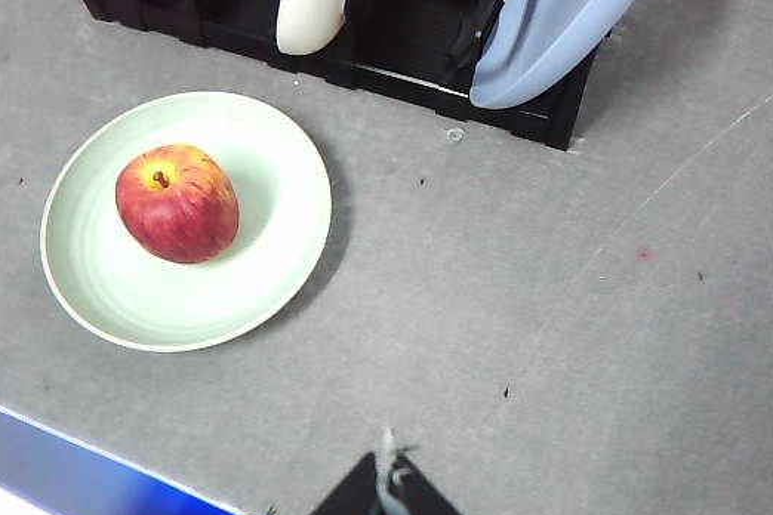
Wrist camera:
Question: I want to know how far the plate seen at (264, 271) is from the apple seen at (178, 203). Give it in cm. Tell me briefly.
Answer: Roughly 7.5cm.

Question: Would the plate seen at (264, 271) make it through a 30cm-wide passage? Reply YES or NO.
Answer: YES

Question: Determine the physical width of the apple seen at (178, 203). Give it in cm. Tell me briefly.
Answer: The apple seen at (178, 203): about 7.0cm.

